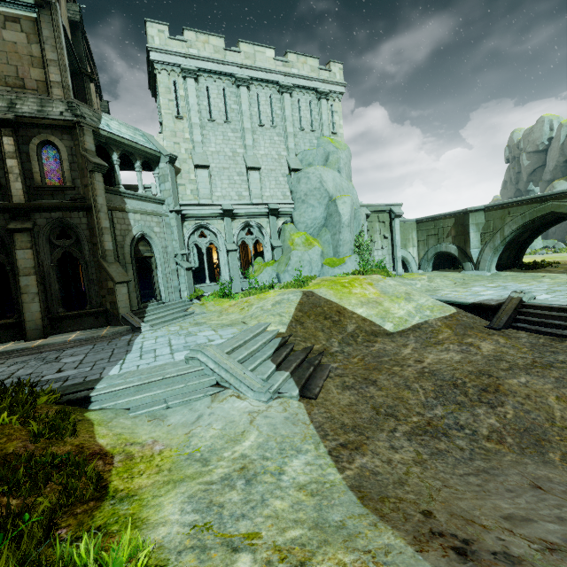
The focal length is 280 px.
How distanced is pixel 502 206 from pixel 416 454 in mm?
20569

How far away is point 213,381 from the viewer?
7.36m

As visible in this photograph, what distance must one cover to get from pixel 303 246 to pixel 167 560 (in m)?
17.4

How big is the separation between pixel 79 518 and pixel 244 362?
505 cm

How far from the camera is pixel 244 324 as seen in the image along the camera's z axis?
12.0 metres

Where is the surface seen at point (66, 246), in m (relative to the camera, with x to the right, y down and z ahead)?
(-9.51, -1.61, 12.40)

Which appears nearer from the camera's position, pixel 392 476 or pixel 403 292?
pixel 392 476

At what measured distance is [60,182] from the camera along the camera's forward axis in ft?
50.8

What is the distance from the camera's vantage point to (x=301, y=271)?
17.3 m

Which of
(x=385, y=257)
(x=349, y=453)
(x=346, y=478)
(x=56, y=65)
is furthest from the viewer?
(x=385, y=257)

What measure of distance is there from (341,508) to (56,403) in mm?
6331

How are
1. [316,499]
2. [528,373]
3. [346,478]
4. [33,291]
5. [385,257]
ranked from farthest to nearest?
[385,257] > [33,291] > [528,373] > [346,478] > [316,499]

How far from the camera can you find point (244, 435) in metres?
5.66

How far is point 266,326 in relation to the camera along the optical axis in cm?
1106

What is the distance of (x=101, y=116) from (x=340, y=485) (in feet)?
59.4

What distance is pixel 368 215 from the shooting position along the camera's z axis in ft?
73.3

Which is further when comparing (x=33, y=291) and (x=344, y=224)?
(x=344, y=224)

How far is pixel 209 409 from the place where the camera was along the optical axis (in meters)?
6.53

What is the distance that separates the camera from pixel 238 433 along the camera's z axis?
5.72 metres

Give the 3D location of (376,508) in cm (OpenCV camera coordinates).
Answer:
(118, 284, 357)

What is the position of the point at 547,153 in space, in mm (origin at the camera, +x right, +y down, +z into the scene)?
(41160, -20201, 44125)

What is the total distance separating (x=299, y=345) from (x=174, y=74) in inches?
719

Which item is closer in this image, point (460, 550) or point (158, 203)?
point (460, 550)
